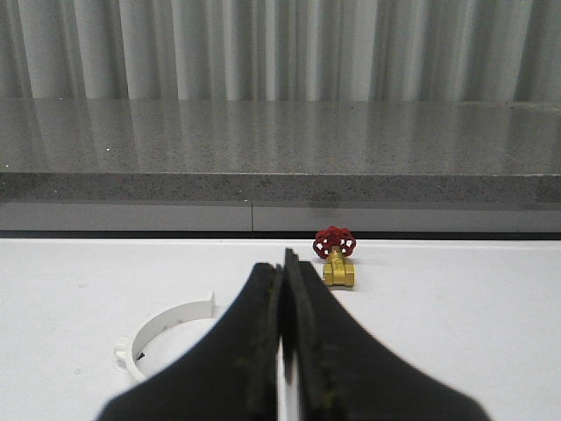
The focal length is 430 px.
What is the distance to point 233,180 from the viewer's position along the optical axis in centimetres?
56.5

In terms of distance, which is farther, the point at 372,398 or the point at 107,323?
the point at 107,323

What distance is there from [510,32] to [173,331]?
41.86 inches

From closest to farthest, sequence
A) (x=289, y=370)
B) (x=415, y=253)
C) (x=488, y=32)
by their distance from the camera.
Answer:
(x=289, y=370)
(x=415, y=253)
(x=488, y=32)

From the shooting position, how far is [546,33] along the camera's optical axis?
3.545ft

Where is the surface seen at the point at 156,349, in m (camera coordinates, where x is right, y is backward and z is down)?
(-0.115, -0.398, 0.146)

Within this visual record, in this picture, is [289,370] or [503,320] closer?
[289,370]

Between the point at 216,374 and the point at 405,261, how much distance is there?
505 millimetres

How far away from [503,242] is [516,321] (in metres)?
0.18

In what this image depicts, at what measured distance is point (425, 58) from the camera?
109.4 cm

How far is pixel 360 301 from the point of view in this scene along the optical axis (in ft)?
1.52

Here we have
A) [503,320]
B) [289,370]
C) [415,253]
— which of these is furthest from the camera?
[415,253]

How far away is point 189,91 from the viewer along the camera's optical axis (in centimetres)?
112.4

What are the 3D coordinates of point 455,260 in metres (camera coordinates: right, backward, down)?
(0.219, -0.543, 0.087)

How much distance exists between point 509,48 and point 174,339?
3.486 feet

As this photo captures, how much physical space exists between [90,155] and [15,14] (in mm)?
717

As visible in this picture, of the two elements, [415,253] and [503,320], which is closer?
[503,320]

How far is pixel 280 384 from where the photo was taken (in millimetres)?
176

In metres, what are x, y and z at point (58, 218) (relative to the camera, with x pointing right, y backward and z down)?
(-0.310, -0.603, 0.039)

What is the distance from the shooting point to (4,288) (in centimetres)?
48.9

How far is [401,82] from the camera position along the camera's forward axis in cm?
111.6

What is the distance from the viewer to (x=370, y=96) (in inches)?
43.73

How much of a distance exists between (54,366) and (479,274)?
1.497 feet
